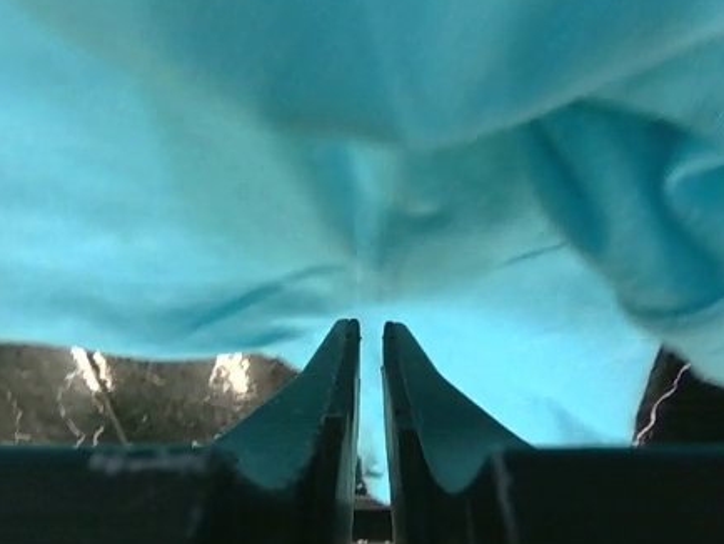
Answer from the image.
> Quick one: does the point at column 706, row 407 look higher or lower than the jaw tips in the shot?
The point at column 706, row 407 is lower in the shot.
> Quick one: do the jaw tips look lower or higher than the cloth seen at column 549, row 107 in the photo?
In the photo, the jaw tips appear lower than the cloth seen at column 549, row 107.
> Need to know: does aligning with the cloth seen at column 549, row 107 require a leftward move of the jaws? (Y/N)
N
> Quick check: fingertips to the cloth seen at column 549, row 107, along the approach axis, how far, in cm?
1.0 cm from the fingertips.
